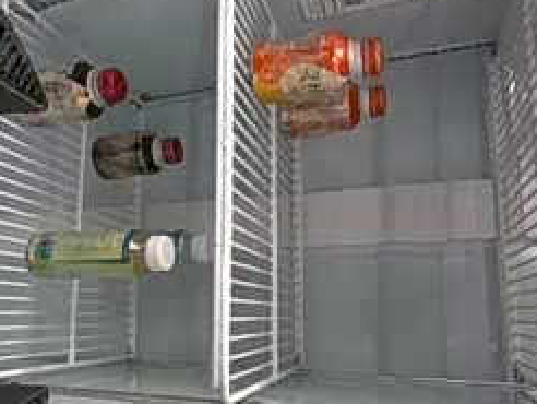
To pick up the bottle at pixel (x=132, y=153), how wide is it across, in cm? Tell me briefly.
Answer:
The bottle at pixel (x=132, y=153) measures 6.1 centimetres across.
